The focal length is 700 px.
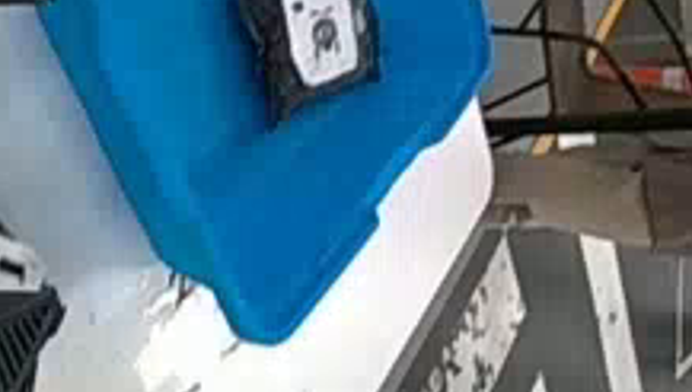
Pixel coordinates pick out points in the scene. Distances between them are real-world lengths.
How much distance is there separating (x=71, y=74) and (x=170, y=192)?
0.263 ft

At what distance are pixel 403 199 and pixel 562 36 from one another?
1.440m

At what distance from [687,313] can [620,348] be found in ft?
8.102

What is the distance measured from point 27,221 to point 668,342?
6.015 m

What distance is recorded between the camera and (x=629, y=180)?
4.728 ft

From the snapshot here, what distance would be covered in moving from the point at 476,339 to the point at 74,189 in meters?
2.373

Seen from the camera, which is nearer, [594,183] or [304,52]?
[304,52]

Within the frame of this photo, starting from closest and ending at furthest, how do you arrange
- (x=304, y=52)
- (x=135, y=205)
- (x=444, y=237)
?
(x=135, y=205), (x=304, y=52), (x=444, y=237)

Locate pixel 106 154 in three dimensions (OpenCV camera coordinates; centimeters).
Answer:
(-11.4, -2.0, 32.1)

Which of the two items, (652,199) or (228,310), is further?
(652,199)

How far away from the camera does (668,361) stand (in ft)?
18.303

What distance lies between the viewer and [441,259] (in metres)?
0.631

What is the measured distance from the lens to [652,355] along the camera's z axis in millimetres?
5081

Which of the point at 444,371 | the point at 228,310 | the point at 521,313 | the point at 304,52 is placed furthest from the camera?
the point at 521,313

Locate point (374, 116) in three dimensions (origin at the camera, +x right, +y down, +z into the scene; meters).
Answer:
(0.018, -0.054, 0.468)

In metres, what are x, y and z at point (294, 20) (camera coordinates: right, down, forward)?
(-0.030, -0.100, 0.388)

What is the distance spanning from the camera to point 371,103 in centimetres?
48.4

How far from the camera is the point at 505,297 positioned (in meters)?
2.798

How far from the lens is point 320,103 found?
18.42 inches

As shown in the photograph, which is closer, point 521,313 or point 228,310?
point 228,310

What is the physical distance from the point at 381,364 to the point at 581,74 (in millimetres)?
1874

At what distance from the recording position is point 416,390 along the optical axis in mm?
2181

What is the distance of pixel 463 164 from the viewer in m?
0.673
